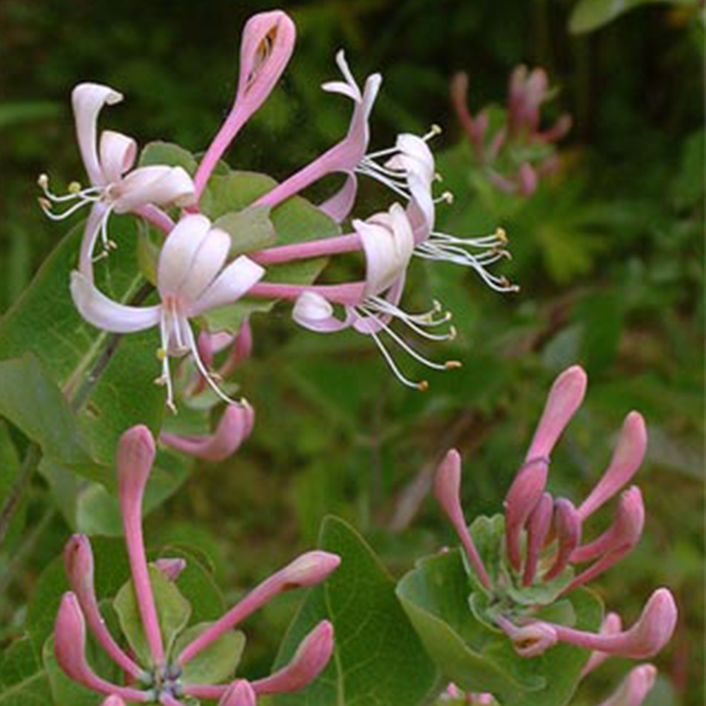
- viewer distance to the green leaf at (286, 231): 349 millimeters
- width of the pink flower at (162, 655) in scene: 37 millimeters
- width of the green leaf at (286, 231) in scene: 19 millimeters
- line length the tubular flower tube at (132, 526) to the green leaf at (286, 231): 46 millimeters
